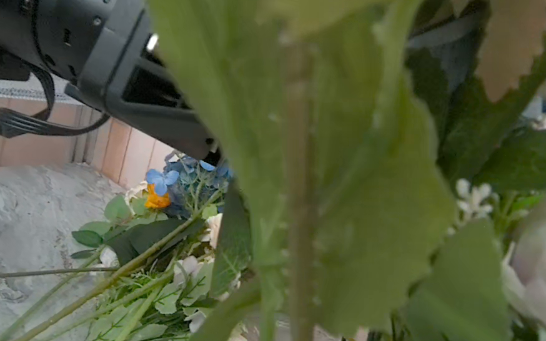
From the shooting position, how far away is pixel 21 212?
0.637 m

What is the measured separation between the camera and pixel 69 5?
0.180 metres

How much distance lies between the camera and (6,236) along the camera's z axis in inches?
22.55

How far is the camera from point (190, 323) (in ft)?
1.439

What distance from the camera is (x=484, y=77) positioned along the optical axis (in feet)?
0.278

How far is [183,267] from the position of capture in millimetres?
472

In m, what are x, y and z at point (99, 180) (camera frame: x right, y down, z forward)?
(-0.317, 0.019, 0.815)

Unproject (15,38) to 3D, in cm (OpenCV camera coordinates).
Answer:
(-11.1, -5.4, 19.6)

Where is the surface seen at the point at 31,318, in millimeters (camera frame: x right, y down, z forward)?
(-246, 145, 453)

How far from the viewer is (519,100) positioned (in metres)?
0.082

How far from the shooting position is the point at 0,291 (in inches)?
18.85

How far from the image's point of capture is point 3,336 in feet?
1.367
